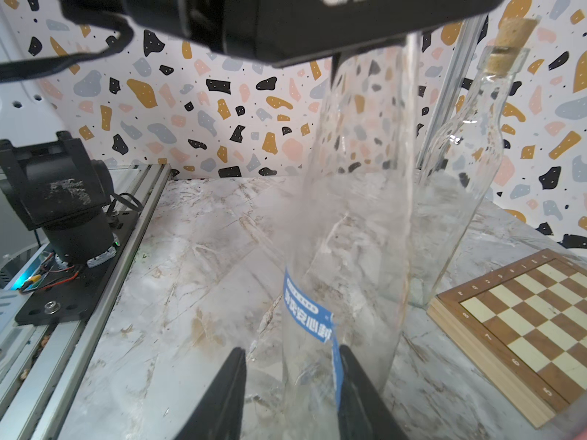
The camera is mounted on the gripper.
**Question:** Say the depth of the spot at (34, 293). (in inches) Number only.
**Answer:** 11.1

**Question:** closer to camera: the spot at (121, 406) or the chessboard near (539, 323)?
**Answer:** spot at (121, 406)

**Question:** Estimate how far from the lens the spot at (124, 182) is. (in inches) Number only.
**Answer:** 20.5

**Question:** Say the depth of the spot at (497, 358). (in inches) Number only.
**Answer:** 9.4

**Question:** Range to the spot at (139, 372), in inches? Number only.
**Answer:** 9.2

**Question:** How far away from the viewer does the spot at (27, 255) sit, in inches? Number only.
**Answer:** 13.3

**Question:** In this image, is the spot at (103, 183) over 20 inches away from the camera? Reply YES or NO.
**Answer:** NO

